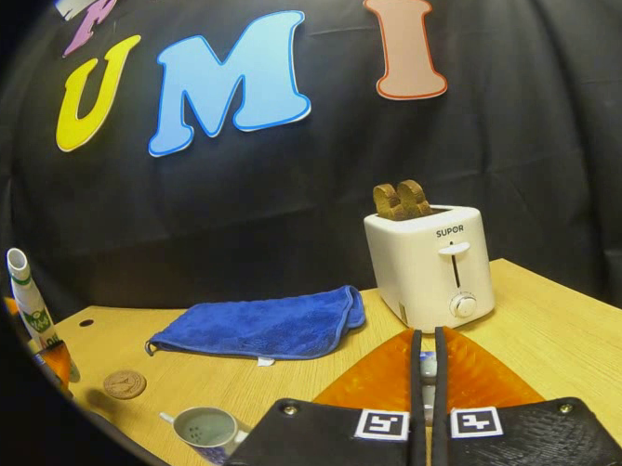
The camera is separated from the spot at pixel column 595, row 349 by 15.6 centimeters.
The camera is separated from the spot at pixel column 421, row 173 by 55.2 centimeters.
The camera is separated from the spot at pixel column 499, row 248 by 53.0 centimeters.
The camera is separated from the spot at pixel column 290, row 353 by 35.4 centimeters.
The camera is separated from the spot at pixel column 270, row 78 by 52.5 centimeters.
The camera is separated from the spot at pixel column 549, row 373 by 16.6 centimeters.
